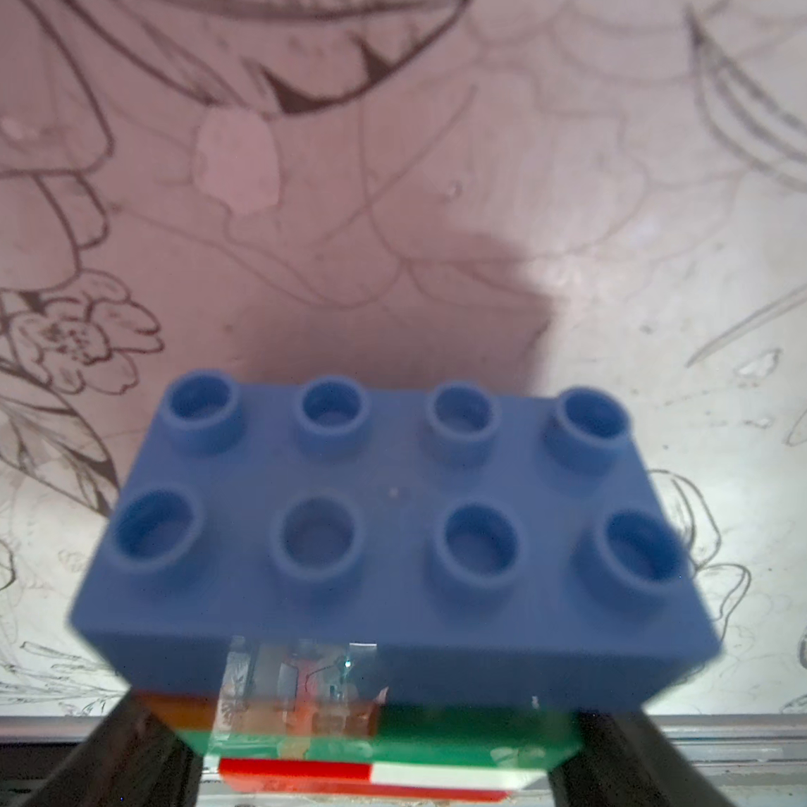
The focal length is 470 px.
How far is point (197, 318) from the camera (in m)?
0.077
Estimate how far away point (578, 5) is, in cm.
5.3
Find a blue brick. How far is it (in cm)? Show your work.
Location: (450, 526)
Endpoints: (108, 529), (686, 553)
Apparent size = sqrt((686 - 108)^2 + (553 - 529)^2) = 578 px
Physical size: about 6.5 cm
Distance from the camera = focal length * physical size / apparent size = 470 * 6.5 / 578 = 5.3 cm
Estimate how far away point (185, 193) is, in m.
0.065
